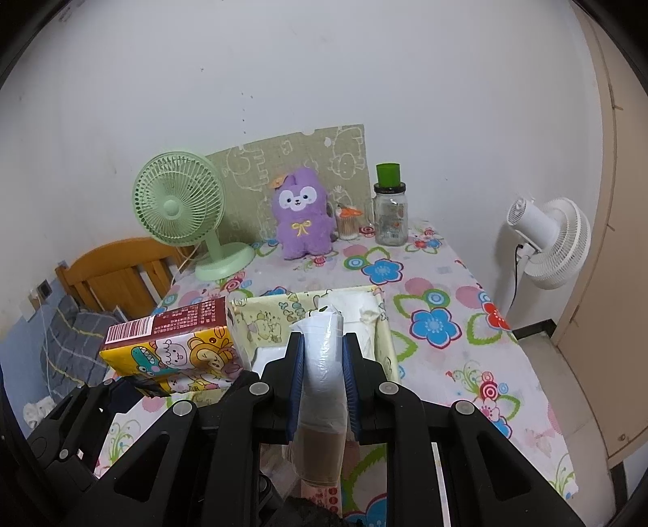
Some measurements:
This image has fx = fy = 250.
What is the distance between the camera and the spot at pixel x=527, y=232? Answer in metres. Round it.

about 0.52 metres

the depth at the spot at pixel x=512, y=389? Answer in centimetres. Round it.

about 23 centimetres

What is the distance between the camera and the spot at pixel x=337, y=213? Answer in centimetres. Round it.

about 61 centimetres

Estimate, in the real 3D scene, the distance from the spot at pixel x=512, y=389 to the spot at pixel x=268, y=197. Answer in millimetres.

about 694 millimetres

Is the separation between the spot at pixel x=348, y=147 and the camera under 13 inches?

no

